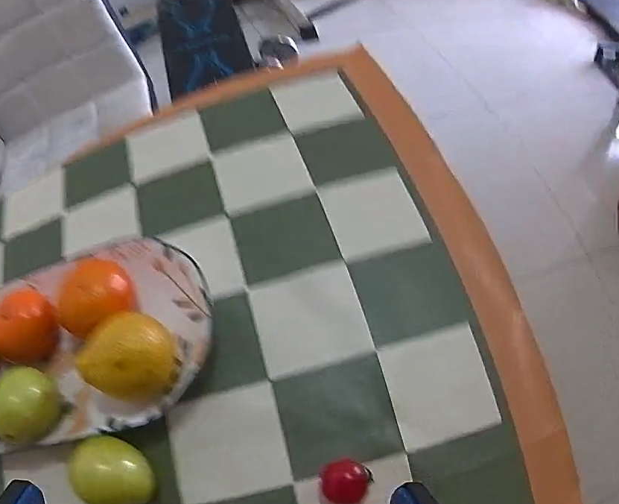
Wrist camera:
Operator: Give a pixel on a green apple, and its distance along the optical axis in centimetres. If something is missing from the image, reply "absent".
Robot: (111, 475), 24 cm
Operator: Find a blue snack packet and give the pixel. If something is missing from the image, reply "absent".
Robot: absent
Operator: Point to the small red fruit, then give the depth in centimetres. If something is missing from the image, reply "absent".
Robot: (345, 481), 26 cm
